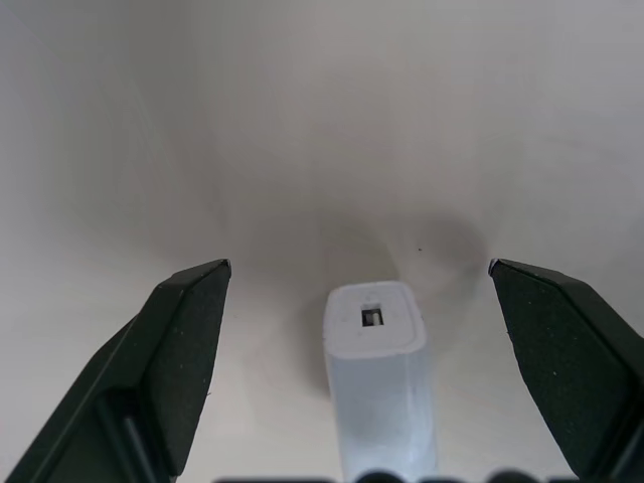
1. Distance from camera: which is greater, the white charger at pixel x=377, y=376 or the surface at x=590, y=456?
the white charger at pixel x=377, y=376
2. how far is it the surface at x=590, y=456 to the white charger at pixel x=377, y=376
40 mm
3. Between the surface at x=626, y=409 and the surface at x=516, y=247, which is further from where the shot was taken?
the surface at x=516, y=247
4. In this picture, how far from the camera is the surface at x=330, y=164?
103 mm
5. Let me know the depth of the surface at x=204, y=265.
95 mm
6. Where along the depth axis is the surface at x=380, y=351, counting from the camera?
88 mm
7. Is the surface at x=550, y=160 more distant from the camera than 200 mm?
no
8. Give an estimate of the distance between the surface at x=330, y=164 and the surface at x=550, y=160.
56 mm
